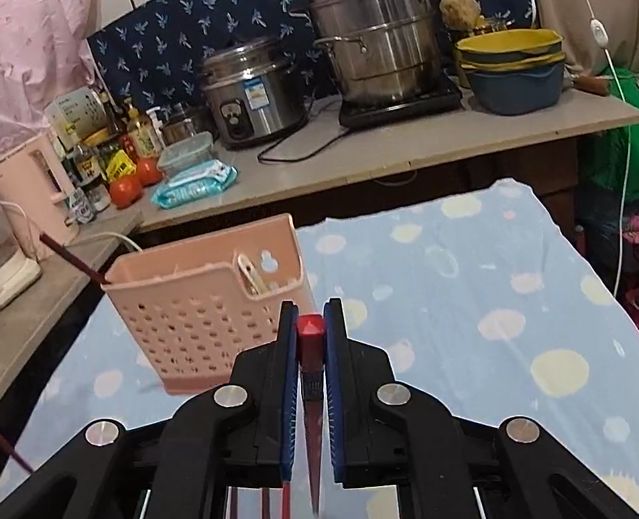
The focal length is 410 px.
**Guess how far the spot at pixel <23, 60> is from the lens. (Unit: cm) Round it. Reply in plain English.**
Seen from the camera, the spot at pixel <23, 60> lies at a depth of 91 centimeters.

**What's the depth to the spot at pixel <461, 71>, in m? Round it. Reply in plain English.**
The range from the camera to the spot at pixel <461, 71> is 0.95 meters.

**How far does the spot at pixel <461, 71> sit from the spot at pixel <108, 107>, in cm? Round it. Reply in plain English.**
The estimated distance from the spot at pixel <461, 71> to the spot at pixel <108, 107> is 106 centimeters.

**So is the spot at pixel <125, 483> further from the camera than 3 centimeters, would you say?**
yes

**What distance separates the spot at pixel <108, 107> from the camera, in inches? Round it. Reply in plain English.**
The camera is separated from the spot at pixel <108, 107> by 45 inches.

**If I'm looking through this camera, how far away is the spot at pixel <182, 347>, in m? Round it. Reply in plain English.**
The camera is separated from the spot at pixel <182, 347> by 0.38 meters.

